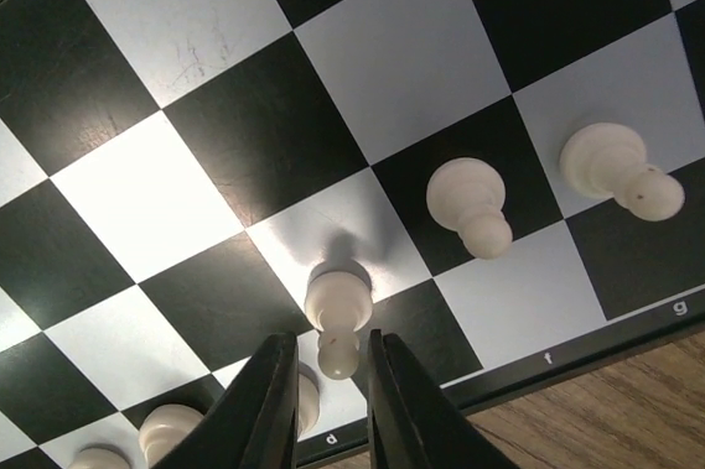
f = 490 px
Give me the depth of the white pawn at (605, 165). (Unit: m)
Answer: about 0.091 meters
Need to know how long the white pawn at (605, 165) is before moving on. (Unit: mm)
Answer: about 23 millimeters
